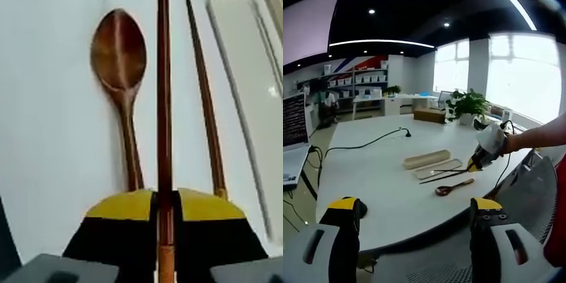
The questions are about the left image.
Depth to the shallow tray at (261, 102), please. ~0.236 m
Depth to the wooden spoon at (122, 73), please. ~0.196 m
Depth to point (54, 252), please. ~0.189 m
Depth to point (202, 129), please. ~0.221 m
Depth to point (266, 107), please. ~0.237 m
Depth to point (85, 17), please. ~0.207 m
